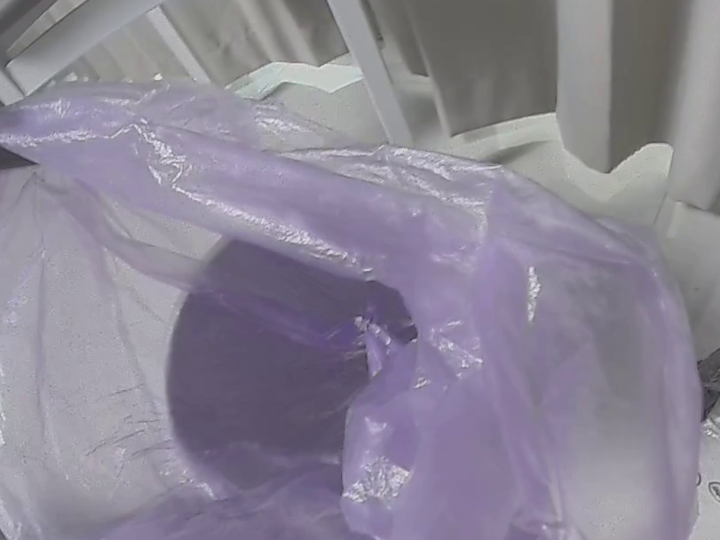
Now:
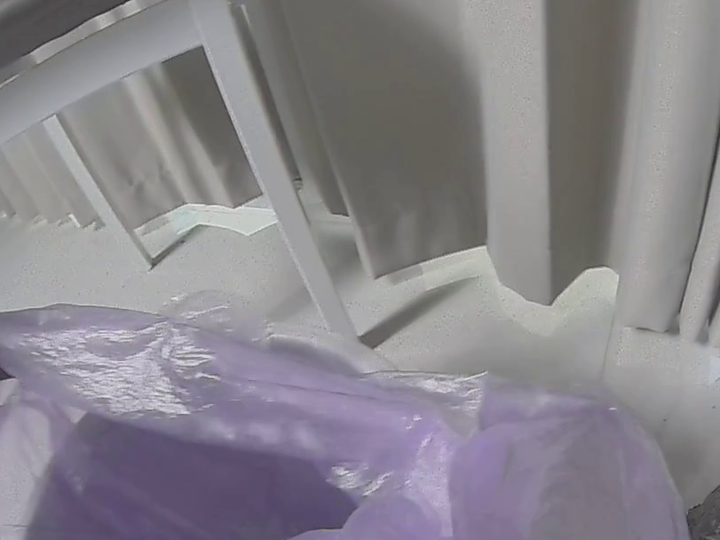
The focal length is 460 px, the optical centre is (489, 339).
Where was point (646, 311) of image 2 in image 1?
[693, 188]
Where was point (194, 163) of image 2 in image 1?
[280, 27]
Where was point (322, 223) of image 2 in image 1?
[403, 82]
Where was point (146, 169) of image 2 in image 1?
[233, 32]
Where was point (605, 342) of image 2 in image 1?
[655, 212]
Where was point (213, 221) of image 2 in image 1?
[297, 79]
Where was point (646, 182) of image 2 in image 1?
[700, 70]
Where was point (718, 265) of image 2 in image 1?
out of view
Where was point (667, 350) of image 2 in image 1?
[713, 228]
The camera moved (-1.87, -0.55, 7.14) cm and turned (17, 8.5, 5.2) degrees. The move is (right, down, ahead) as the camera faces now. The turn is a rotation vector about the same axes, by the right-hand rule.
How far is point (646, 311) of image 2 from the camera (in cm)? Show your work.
Same point in image 1: (693, 188)
Lens distortion: too large to triangulate
Estimated depth ≈ 45.6 cm
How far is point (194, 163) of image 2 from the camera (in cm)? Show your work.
Same point in image 1: (280, 27)
Lens distortion: too large to triangulate
Estimated depth ≈ 68.5 cm
